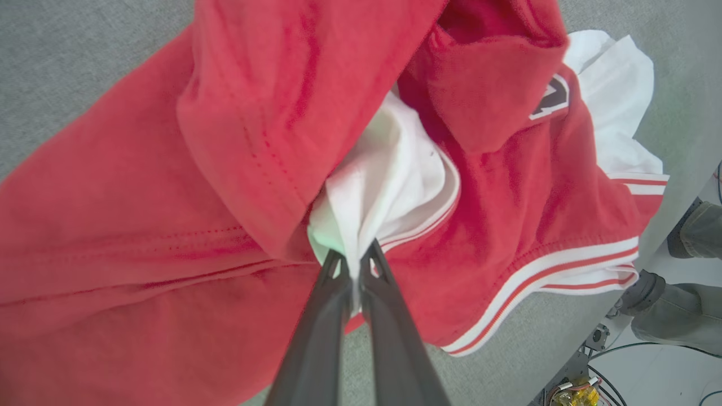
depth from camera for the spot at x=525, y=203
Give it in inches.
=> Close to 6.1 inches.
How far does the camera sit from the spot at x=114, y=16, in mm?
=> Looks like 128 millimetres.
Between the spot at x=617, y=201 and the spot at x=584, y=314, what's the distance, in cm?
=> I'd say 13.1 centimetres.
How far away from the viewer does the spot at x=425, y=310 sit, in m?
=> The spot at x=425, y=310 sits about 0.148 metres away.
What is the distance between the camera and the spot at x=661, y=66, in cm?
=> Close to 25.5 centimetres.
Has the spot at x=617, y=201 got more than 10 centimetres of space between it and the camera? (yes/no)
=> Yes.
